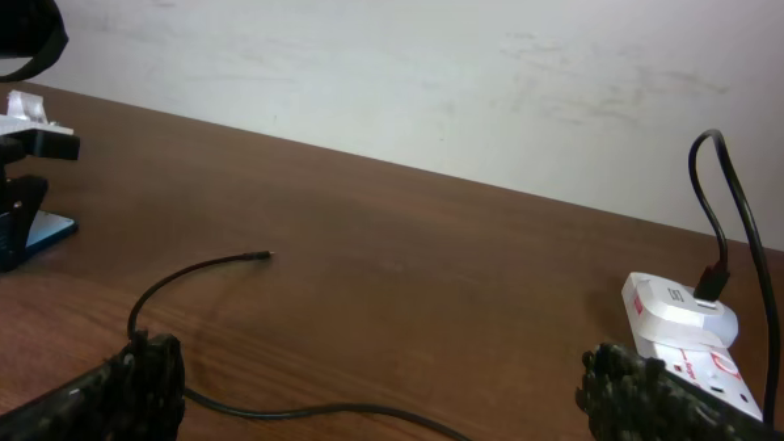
From the hand's current position, the black plug at (712, 284) is to the right.
In the pointing direction, the distance still to close between the jaws and the black plug at (712, 284) is 8 inches.
